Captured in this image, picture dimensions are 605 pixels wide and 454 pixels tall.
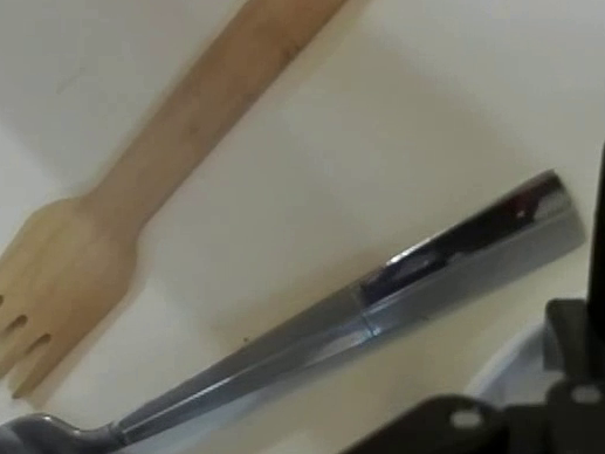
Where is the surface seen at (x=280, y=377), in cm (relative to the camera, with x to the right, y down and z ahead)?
(-0.5, 3.5, 20.4)

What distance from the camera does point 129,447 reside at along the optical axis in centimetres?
21.6

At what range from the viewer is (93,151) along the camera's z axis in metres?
0.204

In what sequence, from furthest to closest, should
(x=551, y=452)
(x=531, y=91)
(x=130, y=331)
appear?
(x=130, y=331) → (x=531, y=91) → (x=551, y=452)

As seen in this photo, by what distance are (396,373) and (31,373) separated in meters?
0.086

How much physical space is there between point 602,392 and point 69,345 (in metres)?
0.133

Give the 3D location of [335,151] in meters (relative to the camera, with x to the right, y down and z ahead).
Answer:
(0.008, -0.017, 0.196)

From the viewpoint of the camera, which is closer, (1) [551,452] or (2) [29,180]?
(1) [551,452]

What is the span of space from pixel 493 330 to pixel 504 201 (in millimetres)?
31

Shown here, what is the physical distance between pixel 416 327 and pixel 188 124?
0.227ft

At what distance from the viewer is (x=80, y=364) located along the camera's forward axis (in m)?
0.213

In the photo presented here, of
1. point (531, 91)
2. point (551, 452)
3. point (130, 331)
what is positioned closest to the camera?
point (551, 452)

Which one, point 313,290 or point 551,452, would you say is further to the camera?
point 313,290

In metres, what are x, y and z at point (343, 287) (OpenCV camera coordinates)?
(0.010, 0.014, 0.202)

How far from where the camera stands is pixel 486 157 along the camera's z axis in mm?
192

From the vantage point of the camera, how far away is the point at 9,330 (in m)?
0.214

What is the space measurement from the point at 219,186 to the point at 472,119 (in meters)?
0.059

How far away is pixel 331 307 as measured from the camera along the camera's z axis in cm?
19.9

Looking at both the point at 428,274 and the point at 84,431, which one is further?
the point at 84,431

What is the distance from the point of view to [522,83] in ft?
0.615

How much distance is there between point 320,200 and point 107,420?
0.246 feet

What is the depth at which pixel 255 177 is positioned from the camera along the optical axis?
20.0 cm

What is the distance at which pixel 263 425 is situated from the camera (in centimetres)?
21.1
